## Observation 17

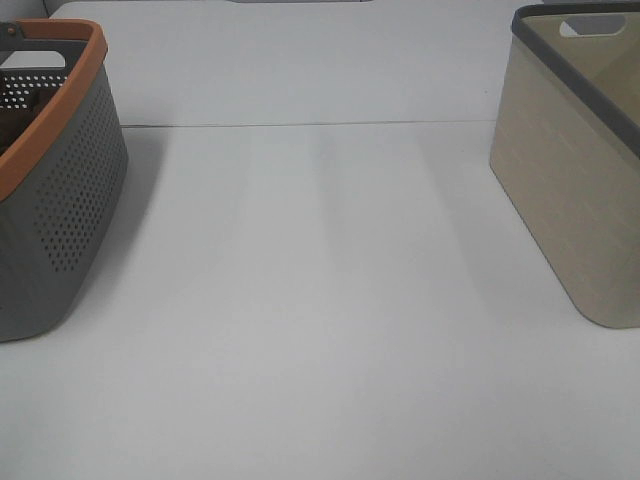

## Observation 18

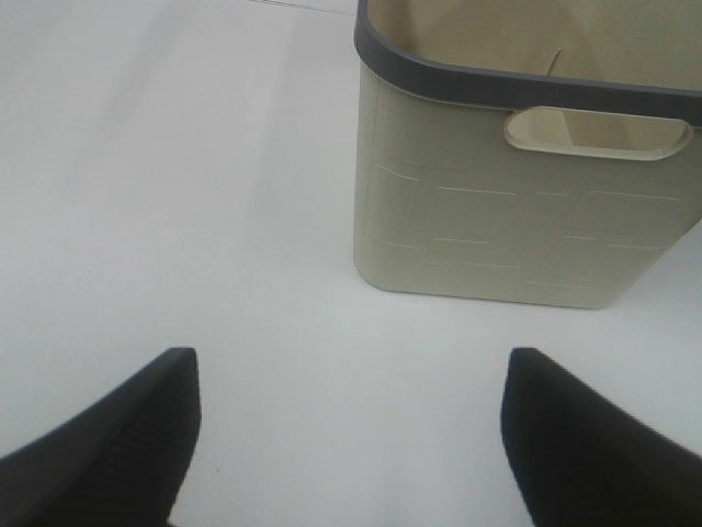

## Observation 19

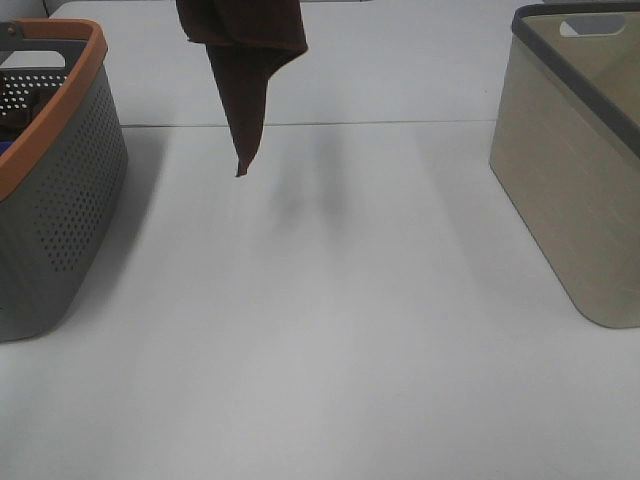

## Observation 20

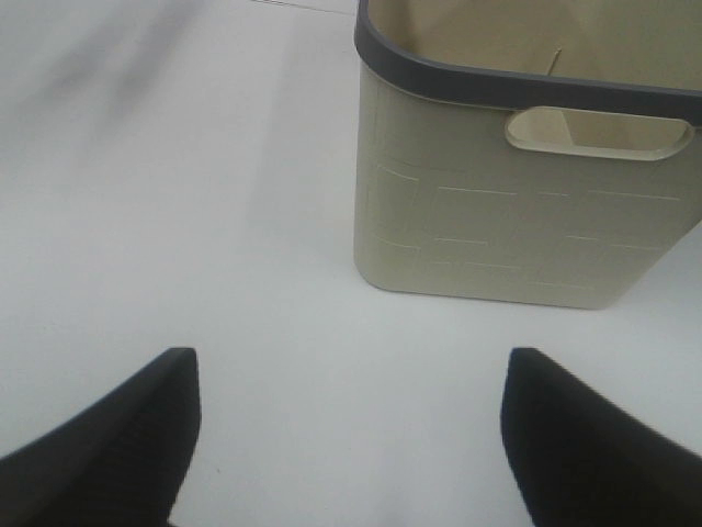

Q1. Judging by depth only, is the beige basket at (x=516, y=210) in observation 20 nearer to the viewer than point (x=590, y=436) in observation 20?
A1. no

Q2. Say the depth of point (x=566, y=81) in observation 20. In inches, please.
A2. 9.5 inches

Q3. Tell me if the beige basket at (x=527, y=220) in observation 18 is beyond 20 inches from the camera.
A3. no

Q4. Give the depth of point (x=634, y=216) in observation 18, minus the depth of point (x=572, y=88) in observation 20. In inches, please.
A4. 3.0 inches

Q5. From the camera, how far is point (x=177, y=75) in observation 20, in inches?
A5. 22.8 inches

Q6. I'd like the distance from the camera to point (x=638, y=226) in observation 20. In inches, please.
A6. 12.9 inches

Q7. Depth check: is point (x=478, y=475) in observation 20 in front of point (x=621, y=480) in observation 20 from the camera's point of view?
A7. no

